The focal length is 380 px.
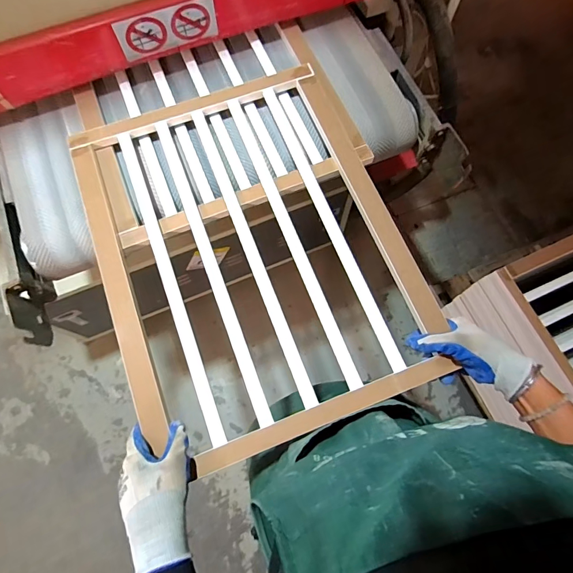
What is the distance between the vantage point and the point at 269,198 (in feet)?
2.10

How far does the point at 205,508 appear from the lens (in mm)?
1374

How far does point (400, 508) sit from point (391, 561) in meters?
0.04

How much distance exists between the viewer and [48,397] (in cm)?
150.8

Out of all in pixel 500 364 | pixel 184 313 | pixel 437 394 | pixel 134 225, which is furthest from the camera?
pixel 437 394

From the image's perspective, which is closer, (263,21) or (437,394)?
(263,21)

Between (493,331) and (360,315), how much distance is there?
753 millimetres

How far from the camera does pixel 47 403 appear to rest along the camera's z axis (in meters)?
1.50

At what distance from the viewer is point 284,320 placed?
57.6 centimetres

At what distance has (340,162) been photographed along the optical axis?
0.67 metres

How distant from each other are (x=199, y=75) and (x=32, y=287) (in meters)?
0.52

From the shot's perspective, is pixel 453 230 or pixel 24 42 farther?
pixel 453 230

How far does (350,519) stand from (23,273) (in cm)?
67.0

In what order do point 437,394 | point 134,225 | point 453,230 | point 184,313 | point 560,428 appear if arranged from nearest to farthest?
point 560,428 < point 184,313 < point 134,225 < point 437,394 < point 453,230

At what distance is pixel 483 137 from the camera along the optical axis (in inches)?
79.97

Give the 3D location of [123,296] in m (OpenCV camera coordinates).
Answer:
(-0.249, 0.015, 0.575)

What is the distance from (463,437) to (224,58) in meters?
0.80

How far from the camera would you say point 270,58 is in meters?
0.79

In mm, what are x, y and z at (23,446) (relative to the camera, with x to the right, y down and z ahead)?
(-1037, 631, 1481)

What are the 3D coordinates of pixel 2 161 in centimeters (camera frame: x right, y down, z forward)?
(-54.4, -23.8, 71.8)

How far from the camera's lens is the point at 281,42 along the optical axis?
0.80 meters

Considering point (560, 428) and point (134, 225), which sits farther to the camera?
point (134, 225)

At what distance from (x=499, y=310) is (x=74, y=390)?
1559 mm
